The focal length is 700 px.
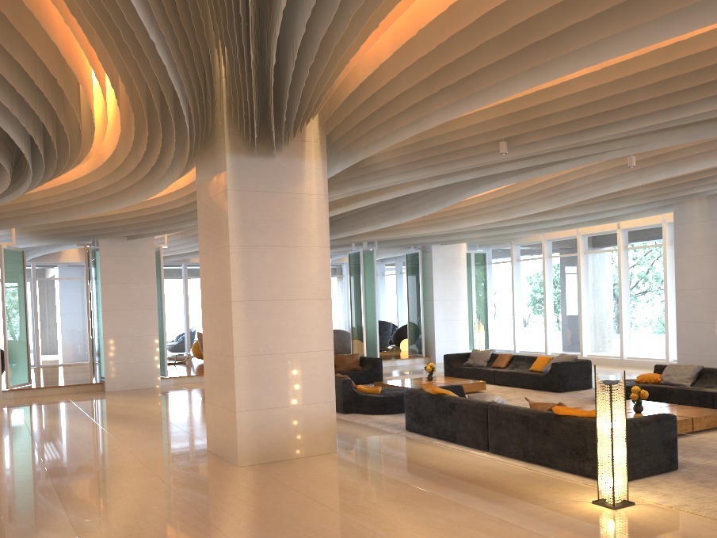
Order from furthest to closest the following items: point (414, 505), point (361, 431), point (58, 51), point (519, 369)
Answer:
1. point (519, 369)
2. point (361, 431)
3. point (58, 51)
4. point (414, 505)

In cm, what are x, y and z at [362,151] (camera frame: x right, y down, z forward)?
(5, -138, 842)

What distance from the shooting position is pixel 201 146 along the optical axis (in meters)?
8.69

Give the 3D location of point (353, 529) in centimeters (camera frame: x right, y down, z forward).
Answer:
(-4, 206, 544)

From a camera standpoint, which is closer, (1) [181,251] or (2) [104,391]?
(2) [104,391]

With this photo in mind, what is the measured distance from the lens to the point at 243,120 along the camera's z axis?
312 inches

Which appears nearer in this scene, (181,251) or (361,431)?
(361,431)

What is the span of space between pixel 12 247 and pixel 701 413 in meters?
14.5

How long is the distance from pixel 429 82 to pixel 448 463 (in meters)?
3.99

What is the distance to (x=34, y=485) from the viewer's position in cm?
741

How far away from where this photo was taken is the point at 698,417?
8.57 metres

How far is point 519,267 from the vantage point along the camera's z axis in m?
21.3

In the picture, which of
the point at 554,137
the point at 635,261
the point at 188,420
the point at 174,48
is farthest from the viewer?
the point at 635,261

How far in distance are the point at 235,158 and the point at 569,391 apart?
8126mm

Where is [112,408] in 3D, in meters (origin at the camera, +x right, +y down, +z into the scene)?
(-4.66, 2.65, 13.36)

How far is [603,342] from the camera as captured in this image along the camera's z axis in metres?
18.3

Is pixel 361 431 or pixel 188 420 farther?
pixel 188 420

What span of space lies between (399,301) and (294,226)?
19153 mm

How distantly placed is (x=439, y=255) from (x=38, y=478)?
14723 mm

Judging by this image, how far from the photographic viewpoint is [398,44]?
19.8ft

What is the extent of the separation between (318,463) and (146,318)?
399 inches

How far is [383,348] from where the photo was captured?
24.0 metres

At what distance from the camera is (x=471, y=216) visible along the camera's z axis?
1569cm
